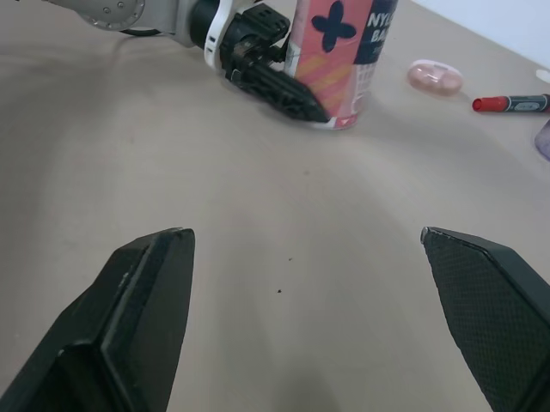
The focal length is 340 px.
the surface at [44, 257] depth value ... 15.4 cm
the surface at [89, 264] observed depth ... 15.5 cm
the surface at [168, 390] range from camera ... 7.1 cm
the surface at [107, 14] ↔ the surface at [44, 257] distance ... 20.0 cm
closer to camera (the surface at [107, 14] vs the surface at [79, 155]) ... the surface at [79, 155]
